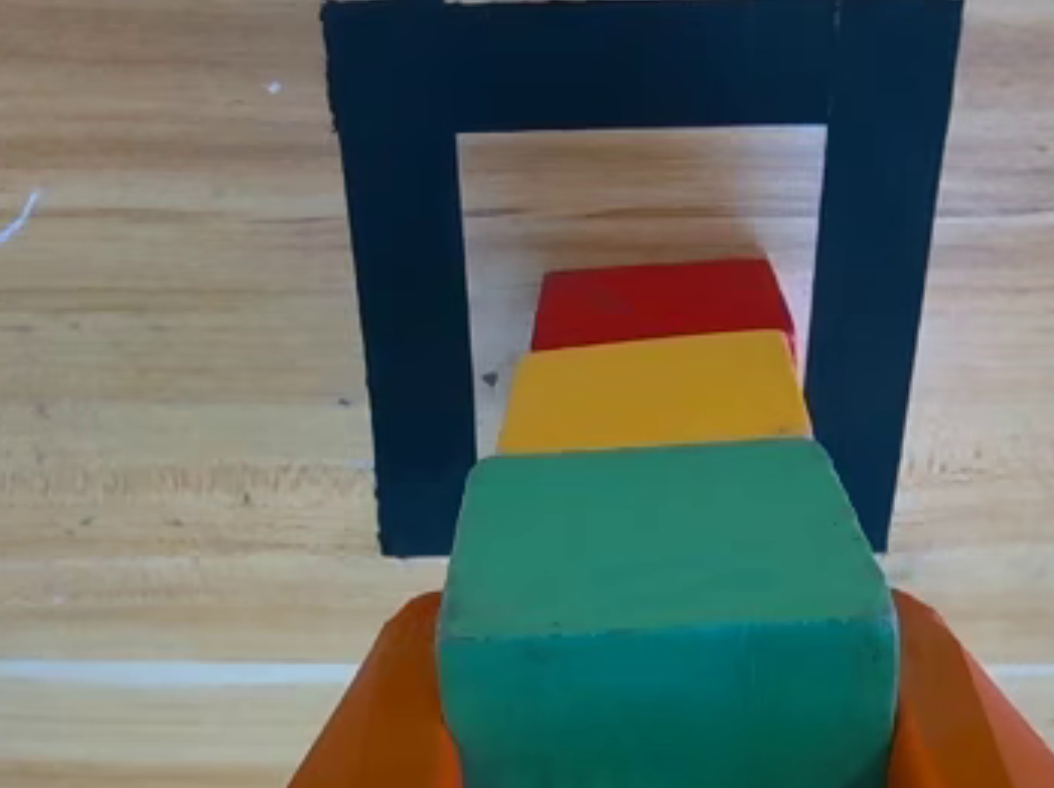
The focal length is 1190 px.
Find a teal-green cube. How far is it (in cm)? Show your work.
Position in the image: (668, 647)
Edges: (444, 707), (896, 678)
Size in the image = sqrt((896 - 444)**2 + (707 - 678)**2) = 453 px
Real size ~ 4.1 cm
Depth = focal length * real size / size in the image = 1190 * 4.1 / 453 = 10.8 cm
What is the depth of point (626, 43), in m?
0.192
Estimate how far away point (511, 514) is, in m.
0.124
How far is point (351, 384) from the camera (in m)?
0.223
